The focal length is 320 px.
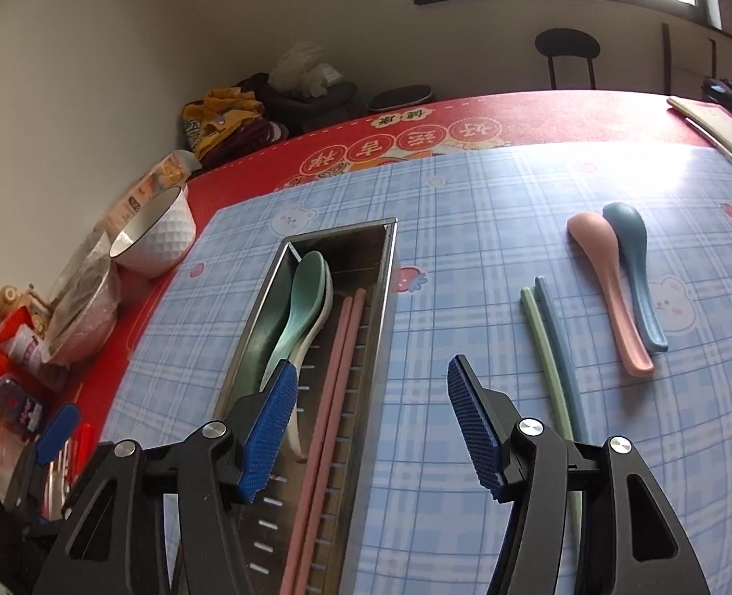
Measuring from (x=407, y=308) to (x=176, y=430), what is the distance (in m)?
0.211

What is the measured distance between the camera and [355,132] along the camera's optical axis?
46.4 centimetres

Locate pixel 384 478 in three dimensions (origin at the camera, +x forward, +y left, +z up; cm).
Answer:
(15.2, -1.0, -9.7)

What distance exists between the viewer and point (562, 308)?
0.176 meters

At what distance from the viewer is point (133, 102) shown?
60.7cm

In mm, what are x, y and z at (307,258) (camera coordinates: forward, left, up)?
(243, 45, 30)

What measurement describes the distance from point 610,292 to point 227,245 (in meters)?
0.390

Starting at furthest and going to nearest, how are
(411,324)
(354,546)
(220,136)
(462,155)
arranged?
(220,136), (462,155), (411,324), (354,546)

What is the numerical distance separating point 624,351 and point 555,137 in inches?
11.04

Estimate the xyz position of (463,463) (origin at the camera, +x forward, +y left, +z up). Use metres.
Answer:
(0.144, -0.049, -0.085)

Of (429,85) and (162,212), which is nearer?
(162,212)

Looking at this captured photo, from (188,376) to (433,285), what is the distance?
0.726ft

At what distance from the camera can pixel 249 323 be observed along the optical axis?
0.202 meters

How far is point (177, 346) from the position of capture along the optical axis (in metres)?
0.280

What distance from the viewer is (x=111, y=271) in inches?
13.13

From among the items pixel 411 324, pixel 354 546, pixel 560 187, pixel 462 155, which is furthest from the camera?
pixel 462 155

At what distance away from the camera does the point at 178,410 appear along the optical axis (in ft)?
0.748

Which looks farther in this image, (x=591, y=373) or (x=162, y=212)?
(x=162, y=212)

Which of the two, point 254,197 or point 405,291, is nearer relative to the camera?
point 405,291

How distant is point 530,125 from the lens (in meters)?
0.327

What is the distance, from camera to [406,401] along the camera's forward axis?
17.8cm

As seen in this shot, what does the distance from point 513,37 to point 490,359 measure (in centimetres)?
119.5

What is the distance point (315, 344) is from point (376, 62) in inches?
44.93
